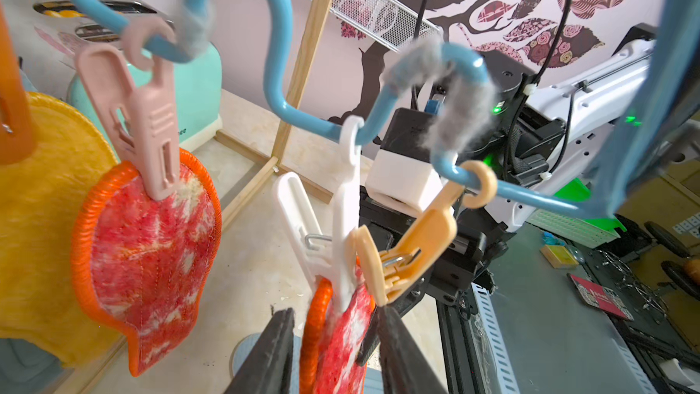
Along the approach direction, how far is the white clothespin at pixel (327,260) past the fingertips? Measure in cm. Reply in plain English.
The white clothespin at pixel (327,260) is 1.1 cm ahead.
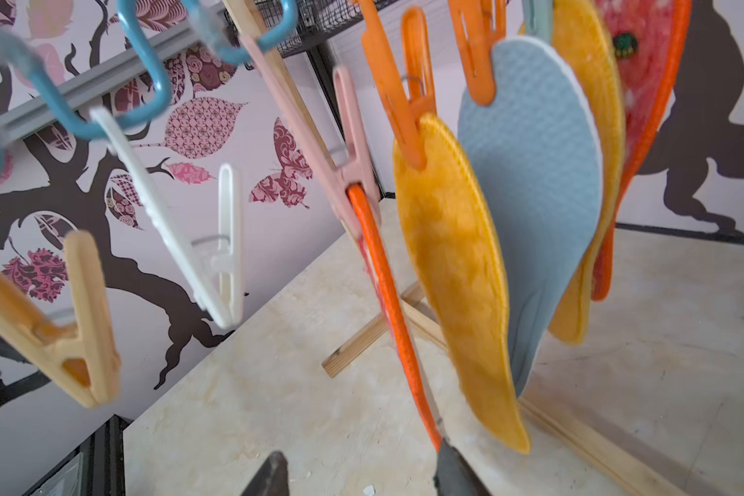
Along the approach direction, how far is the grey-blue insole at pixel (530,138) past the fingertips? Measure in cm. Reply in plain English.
The grey-blue insole at pixel (530,138) is 9.6 cm ahead.
